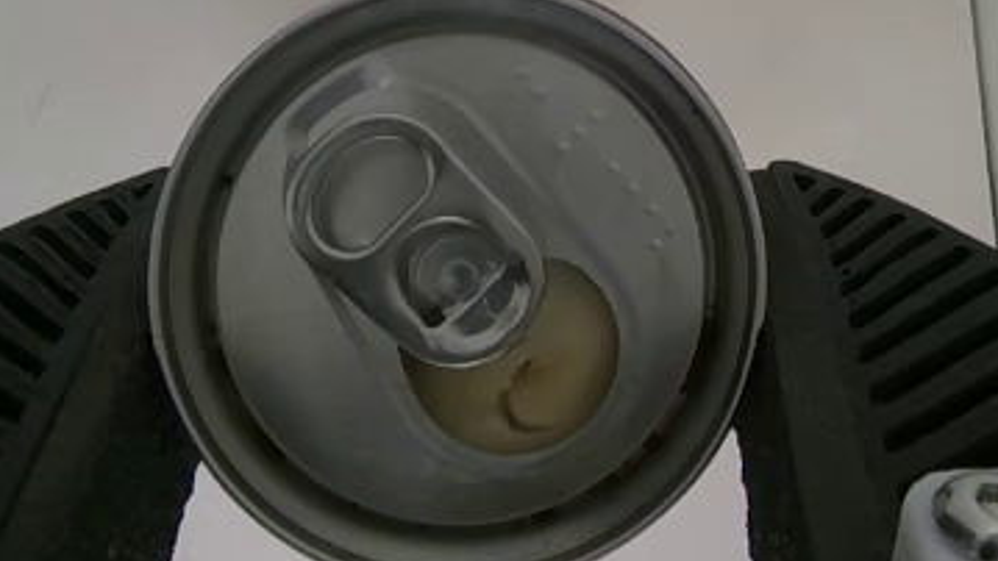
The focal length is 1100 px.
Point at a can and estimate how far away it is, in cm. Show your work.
Location: (457, 240)
Endpoints: (151, 283), (763, 283)
Span in the image = 763 − 151 = 612 px
Real span ≈ 5.4 cm
Distance = focal length × real span / span in the image = 1100 × 5.4 / 612 = 9.7 cm
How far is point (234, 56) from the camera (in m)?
0.251
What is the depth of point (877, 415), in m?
0.080
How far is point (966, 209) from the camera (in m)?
0.266
